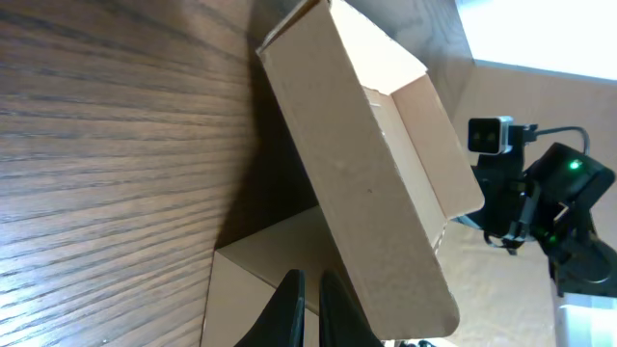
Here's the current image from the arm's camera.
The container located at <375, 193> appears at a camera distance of 4.6 inches.
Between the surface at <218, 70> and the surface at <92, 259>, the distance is 3.6 inches.
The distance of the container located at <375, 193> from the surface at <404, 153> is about 6.4 inches.
